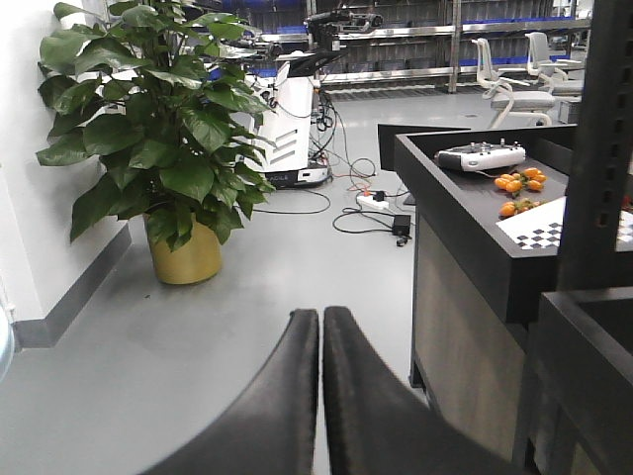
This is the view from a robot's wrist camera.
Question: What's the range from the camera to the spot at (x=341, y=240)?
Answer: 2.49m

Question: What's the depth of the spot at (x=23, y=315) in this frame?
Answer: 1.72m

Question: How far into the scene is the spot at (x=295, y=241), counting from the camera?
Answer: 2.50m

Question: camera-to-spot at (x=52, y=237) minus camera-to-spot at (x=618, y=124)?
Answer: 1.31m

